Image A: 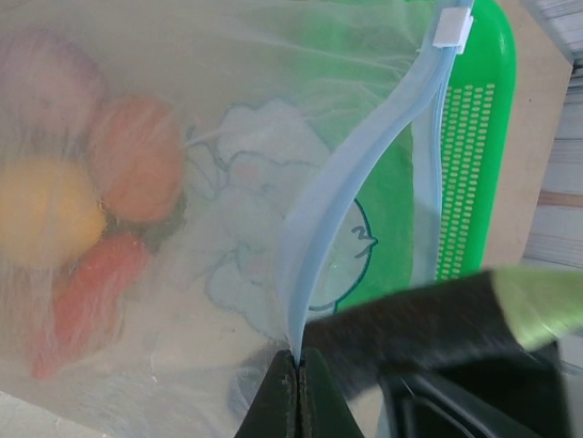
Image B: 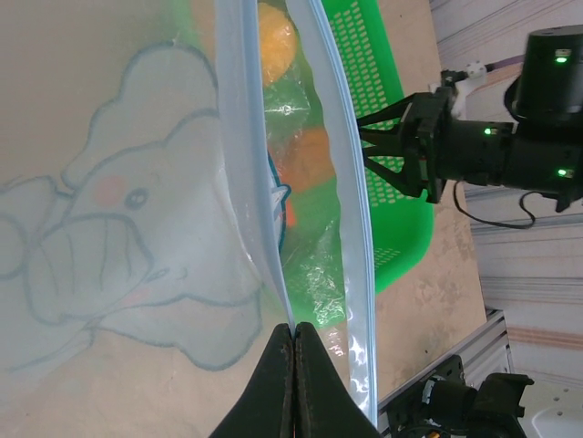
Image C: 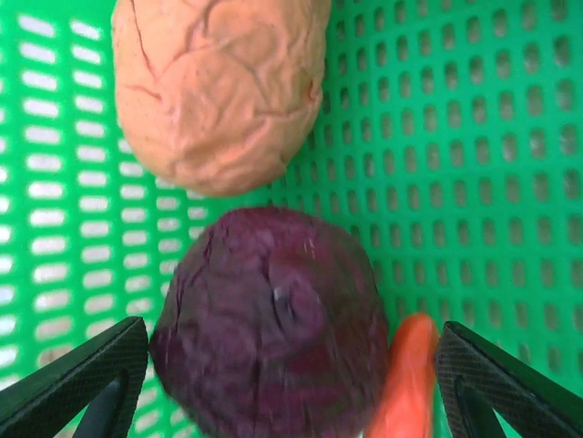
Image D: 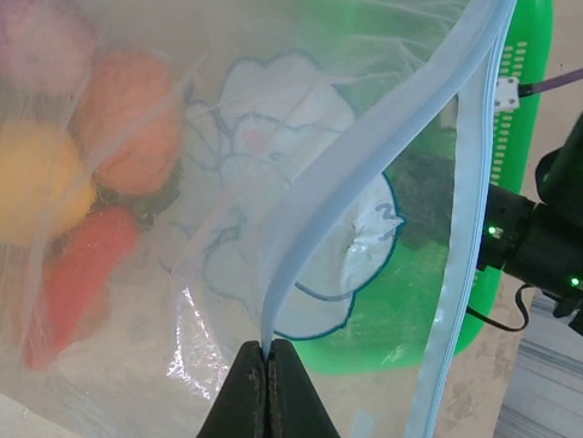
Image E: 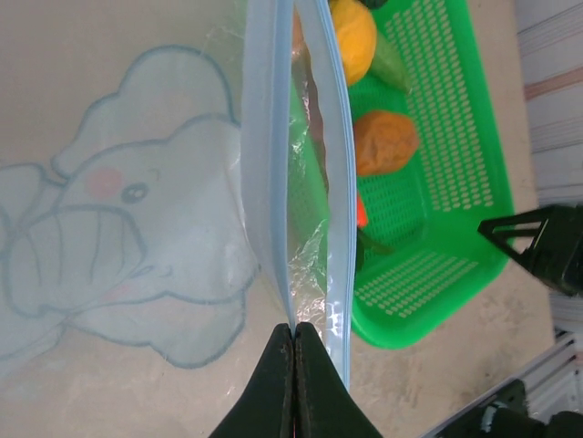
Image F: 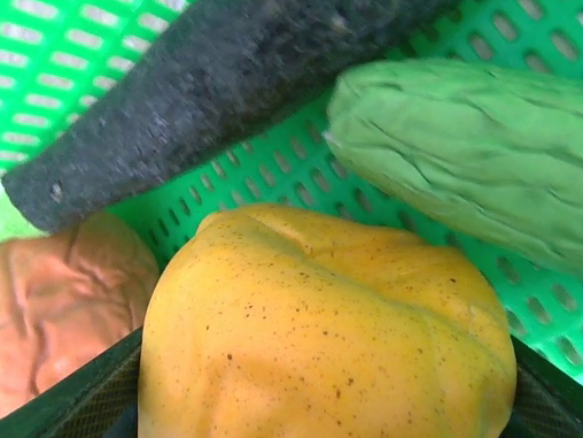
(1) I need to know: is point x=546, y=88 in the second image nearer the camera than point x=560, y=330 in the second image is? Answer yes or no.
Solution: yes
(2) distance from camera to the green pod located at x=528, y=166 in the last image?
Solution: around 7.2cm
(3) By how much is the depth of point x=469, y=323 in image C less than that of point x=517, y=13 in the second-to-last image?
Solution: 58.2cm
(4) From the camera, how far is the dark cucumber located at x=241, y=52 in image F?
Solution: around 8.8cm
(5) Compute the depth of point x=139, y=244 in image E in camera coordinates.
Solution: around 28.1cm
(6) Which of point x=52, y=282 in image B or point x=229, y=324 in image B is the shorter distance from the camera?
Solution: point x=52, y=282 in image B
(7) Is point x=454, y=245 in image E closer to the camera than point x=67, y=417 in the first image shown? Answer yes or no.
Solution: no
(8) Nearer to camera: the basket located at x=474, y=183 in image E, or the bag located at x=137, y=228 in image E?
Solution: the bag
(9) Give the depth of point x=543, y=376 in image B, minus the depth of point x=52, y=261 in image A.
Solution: 40.0cm
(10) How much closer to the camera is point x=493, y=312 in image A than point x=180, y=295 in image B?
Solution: 21.6cm
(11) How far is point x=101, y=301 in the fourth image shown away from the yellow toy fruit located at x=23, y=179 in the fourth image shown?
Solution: around 9.1cm
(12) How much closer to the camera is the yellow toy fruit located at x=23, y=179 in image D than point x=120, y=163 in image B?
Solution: 4.4cm
